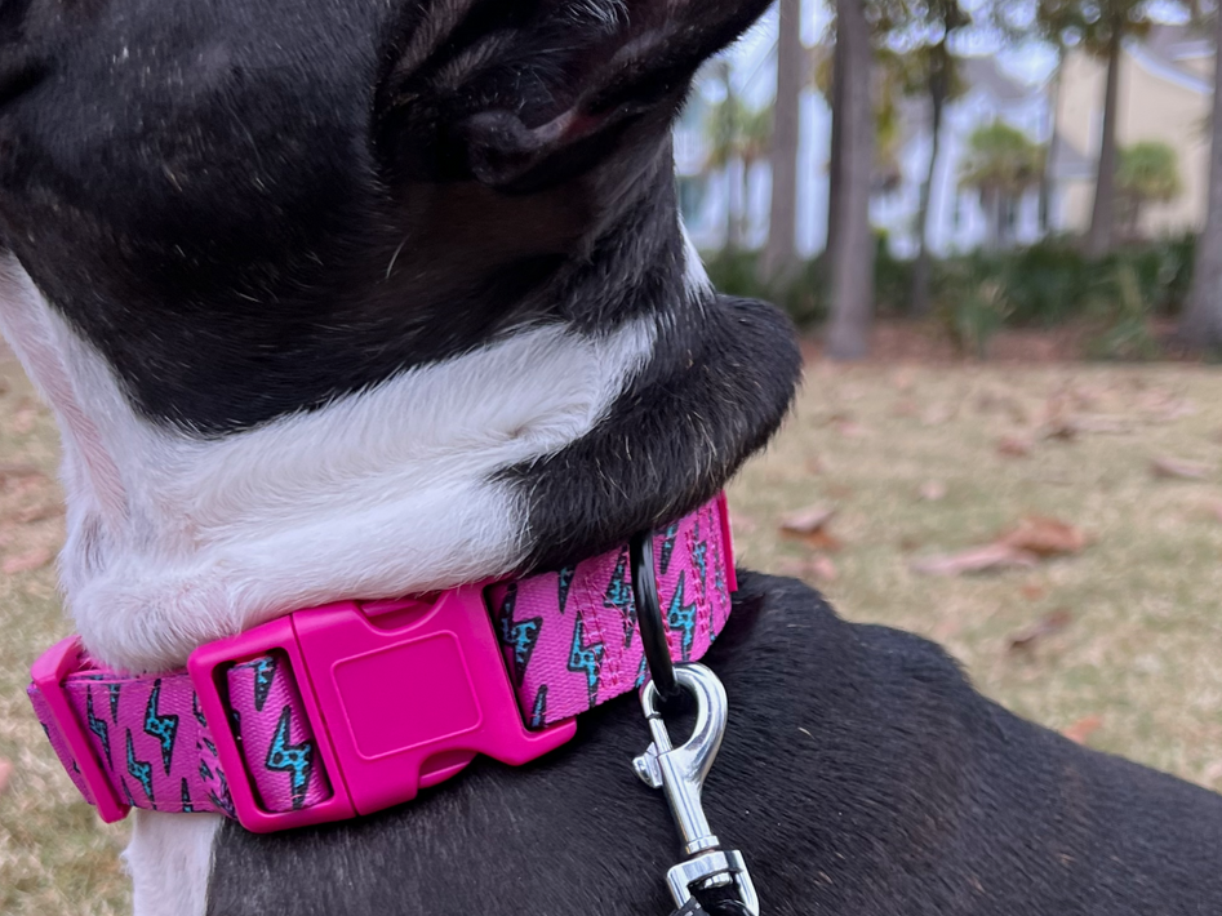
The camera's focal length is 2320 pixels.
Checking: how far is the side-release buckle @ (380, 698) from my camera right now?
~0.414 metres.
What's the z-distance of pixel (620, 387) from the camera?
~0.442 metres.
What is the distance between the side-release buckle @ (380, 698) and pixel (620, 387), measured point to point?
~0.078 metres.
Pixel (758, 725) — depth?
~0.444 metres.
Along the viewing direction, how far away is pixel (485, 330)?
~0.432 metres.
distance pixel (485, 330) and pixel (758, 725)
~0.090 metres.
